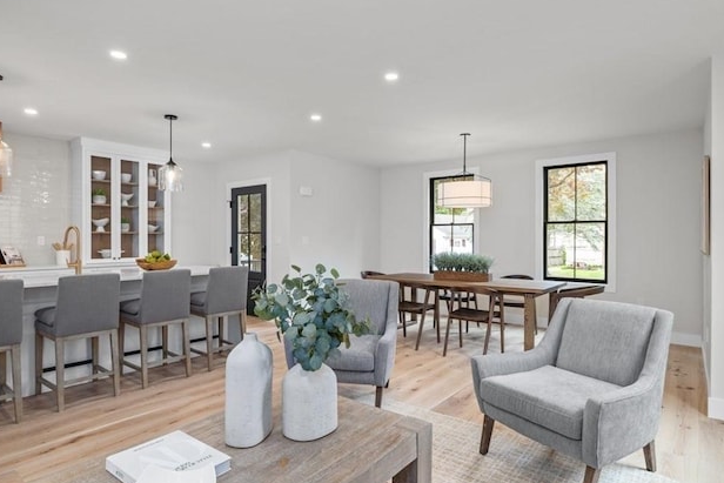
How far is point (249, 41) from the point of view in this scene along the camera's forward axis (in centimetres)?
285

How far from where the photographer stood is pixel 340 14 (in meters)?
2.53

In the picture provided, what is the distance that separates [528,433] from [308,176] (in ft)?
16.1

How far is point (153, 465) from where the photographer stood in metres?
1.26

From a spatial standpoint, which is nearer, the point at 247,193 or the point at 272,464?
the point at 272,464

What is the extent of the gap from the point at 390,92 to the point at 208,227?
4.50m

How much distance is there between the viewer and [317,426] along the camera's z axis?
5.37 ft

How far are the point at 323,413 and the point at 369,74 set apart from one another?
2.61 metres

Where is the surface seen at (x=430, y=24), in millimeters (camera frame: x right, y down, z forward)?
(403, -1275, 2630)

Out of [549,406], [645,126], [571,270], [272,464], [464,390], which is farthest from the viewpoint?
[571,270]

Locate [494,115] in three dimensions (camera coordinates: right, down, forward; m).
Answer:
(1.34, -1.27, 4.54)

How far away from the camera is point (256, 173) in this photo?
6678 millimetres

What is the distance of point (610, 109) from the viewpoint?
14.2ft

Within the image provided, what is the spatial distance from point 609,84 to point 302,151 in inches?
154

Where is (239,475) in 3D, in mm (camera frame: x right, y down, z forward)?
(-385, 732, 1397)

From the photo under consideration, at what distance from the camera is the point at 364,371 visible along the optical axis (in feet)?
9.97

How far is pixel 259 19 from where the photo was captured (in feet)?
8.45

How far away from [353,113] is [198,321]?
2.62 meters

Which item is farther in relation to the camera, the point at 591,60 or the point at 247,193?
the point at 247,193

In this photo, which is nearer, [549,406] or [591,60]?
[549,406]

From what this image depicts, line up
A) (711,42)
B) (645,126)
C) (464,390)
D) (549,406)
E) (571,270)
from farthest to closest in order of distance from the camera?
(571,270)
(645,126)
(464,390)
(711,42)
(549,406)

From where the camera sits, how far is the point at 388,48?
2961 millimetres

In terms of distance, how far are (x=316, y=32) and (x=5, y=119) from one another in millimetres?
3945
